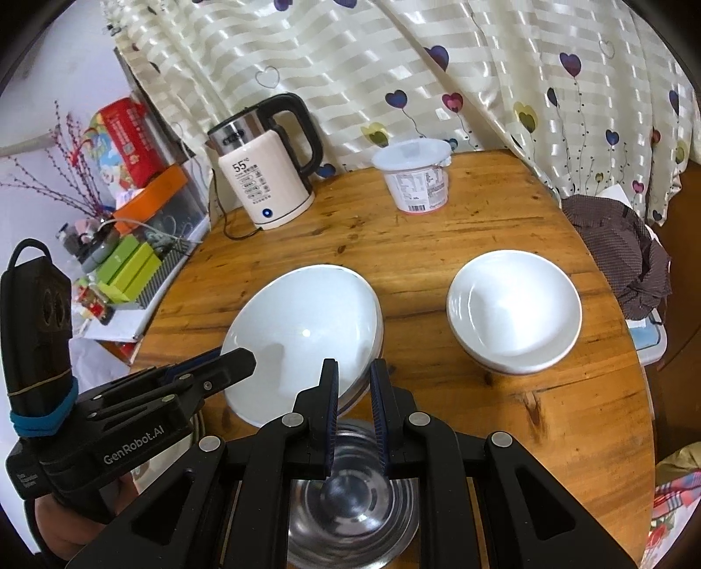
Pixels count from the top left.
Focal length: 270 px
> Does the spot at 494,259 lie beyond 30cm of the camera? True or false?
false
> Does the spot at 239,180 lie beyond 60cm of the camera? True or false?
false
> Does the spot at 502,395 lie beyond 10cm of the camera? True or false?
true
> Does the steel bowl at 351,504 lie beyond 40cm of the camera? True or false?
false
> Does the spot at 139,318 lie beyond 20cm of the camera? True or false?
true
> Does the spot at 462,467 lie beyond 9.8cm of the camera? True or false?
false
